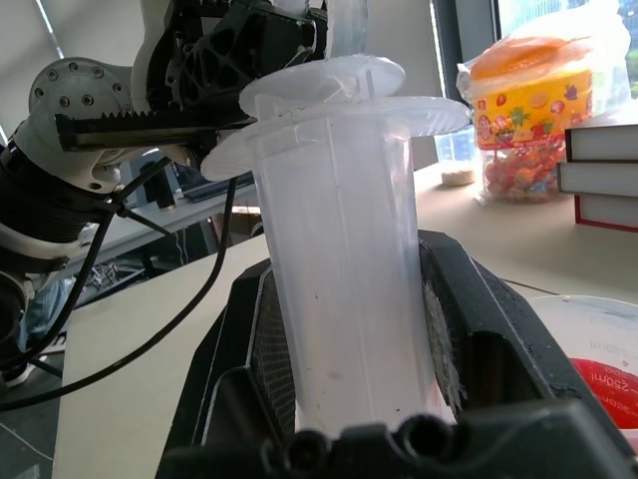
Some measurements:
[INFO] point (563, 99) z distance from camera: 435 millimeters
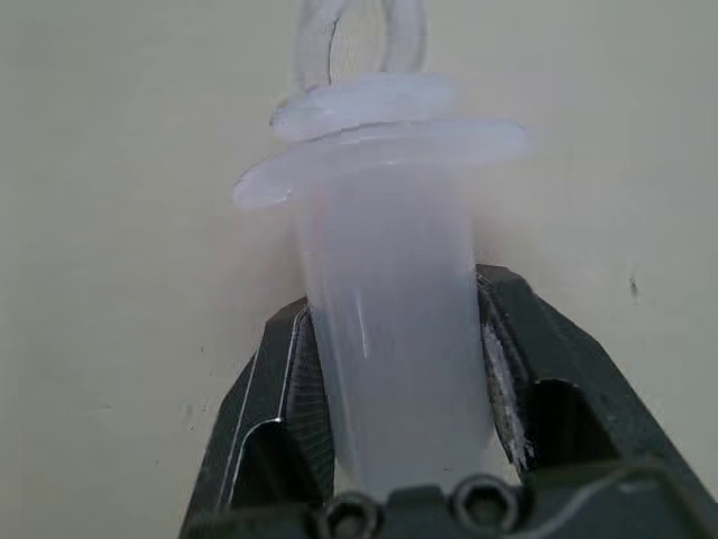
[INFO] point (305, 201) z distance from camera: 78 millimeters
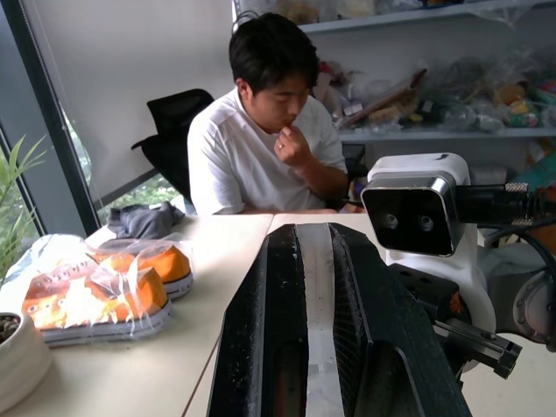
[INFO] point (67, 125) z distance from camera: 953 millimeters
